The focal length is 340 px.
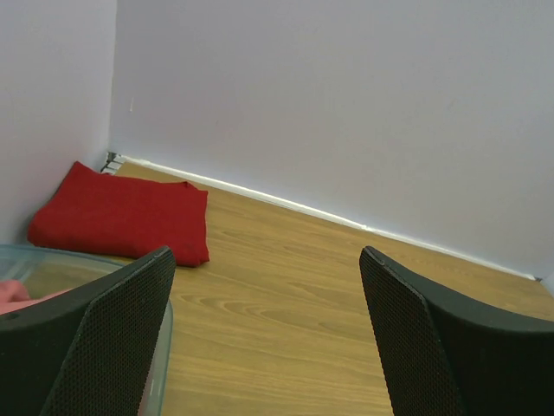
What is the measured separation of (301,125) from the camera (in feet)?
2.328

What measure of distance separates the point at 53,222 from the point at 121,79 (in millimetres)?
331

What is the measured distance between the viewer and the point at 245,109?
69.3cm

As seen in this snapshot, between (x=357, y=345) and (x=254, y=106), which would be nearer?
(x=357, y=345)

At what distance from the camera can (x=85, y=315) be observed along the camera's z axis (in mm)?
83

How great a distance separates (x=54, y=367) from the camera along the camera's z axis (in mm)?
72

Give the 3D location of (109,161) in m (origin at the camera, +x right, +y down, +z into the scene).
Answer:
(-0.367, -0.109, 0.728)

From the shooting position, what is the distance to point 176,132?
72.0cm

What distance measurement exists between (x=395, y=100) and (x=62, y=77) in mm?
580

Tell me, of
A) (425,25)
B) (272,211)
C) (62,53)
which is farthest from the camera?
(272,211)

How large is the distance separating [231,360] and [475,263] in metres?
0.735

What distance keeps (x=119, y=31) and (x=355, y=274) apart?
0.634m

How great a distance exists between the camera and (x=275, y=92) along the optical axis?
0.673 metres

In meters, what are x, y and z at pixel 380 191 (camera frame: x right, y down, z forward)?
(0.238, -0.049, 0.798)

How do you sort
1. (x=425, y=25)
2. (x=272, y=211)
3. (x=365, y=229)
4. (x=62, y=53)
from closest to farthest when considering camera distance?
1. (x=62, y=53)
2. (x=425, y=25)
3. (x=272, y=211)
4. (x=365, y=229)

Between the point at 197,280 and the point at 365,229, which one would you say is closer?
the point at 197,280

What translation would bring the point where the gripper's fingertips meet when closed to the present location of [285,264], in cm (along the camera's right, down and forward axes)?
(1.7, 7.7, 46.9)

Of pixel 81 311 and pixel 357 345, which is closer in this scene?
pixel 81 311

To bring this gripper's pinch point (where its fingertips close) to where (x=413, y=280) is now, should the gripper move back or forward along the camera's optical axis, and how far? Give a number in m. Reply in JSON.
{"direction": "back", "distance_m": 0.047}

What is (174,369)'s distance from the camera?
0.400 meters

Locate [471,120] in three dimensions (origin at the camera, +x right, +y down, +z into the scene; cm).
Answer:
(40.1, -19.2, 70.1)

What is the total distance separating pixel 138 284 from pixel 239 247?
0.504m

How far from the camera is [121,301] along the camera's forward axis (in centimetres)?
10.1

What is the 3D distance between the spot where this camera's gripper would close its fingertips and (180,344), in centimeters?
33.8

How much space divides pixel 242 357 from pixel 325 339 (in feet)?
0.452

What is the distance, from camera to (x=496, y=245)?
88.8 cm

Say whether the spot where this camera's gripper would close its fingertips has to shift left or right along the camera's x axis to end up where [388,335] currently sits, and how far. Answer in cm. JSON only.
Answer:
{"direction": "right", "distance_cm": 4.3}
